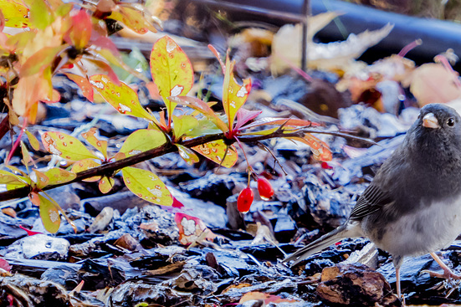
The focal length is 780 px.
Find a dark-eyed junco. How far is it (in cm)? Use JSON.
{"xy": [416, 194], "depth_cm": 39.0}
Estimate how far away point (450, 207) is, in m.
0.38
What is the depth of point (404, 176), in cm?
39.7
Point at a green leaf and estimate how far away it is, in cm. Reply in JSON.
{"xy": [171, 70], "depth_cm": 31.1}
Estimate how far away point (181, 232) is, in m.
0.43
